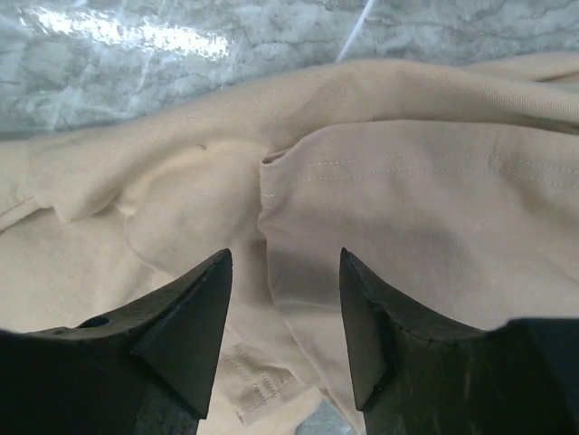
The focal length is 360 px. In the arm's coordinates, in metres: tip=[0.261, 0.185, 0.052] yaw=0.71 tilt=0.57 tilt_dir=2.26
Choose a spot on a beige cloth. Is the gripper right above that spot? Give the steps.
Beige cloth: at (450, 192)
Going straight down, the gripper lands at: (285, 252)
Error right in the picture: about 0.075 m
Error up in the picture: about 0.024 m
Picture right, in the arm's axes = (cos(yaw), sin(yaw)) = (cos(0.71), sin(0.71)) = (0.758, 0.652)
Picture up, in the arm's axes = (-sin(yaw), cos(yaw)) = (-0.652, 0.758)
Move = error right * picture right + error up * picture up = 0.075 * (0.758, 0.652) + 0.024 * (-0.652, 0.758) = (0.041, 0.067) m
Goal = tip + move = (0.261, 0.185) + (0.041, 0.067) = (0.302, 0.252) m
Length of the move = sqrt(0.041^2 + 0.067^2) = 0.079 m
Lined up (within 0.02 m)? 0.079 >= 0.02, so no
